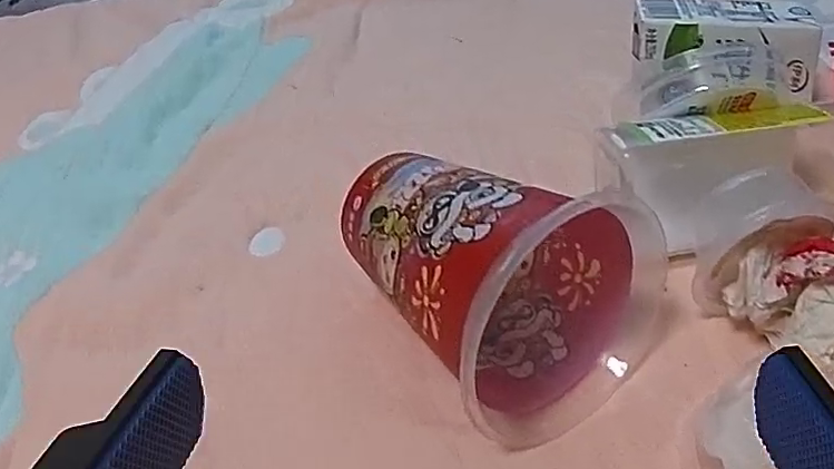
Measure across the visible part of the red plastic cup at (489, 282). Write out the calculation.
Physical size ≈ 8.0 cm
Edges: (419, 334), (617, 189)
Size in the image = √((617 - 419)² + (334 - 189)²) = 245 px
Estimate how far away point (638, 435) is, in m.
0.227
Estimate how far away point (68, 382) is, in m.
0.256
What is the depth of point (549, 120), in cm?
40.1
